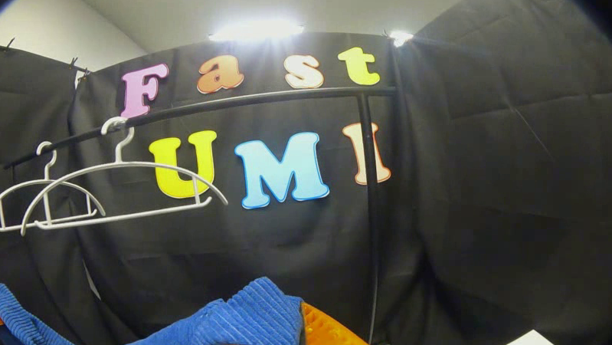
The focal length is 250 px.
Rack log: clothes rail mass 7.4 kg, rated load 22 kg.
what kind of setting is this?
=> It's an indoor area enclosed by dark fabric curtains, with a clothes rack and bright lights overhead.
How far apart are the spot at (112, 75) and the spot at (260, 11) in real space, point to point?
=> 223.1 centimetres
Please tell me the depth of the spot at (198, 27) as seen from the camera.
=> 249.8 centimetres
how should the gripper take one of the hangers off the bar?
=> Grip it near the base of its hook, lift until the hook clears the bar, then move it away without snagging the other hanger.
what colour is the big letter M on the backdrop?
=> Light blue
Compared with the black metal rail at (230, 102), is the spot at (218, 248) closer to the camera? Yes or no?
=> no
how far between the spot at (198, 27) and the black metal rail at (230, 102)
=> 321.9 centimetres
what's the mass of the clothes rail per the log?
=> 7.4 kg
